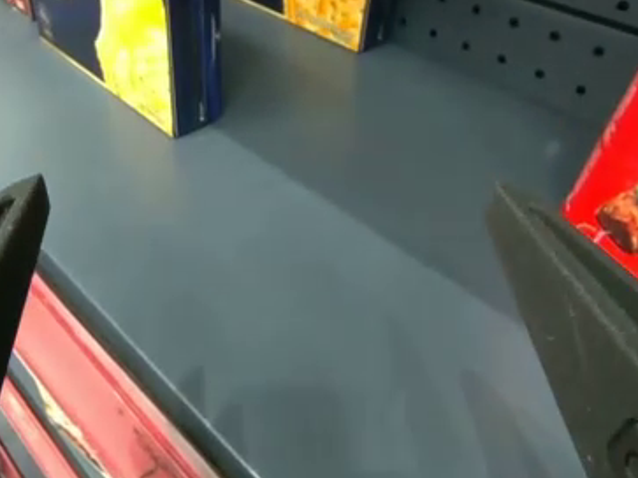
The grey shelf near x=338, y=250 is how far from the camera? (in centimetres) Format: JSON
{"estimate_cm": 29.4}
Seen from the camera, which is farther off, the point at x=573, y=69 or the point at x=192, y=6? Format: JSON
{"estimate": "point at x=573, y=69"}
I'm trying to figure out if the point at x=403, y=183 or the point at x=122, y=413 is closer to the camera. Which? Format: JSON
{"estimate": "point at x=122, y=413"}
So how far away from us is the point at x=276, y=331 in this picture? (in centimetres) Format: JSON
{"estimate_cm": 25.7}
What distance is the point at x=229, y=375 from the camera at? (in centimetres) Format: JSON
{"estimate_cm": 23.9}
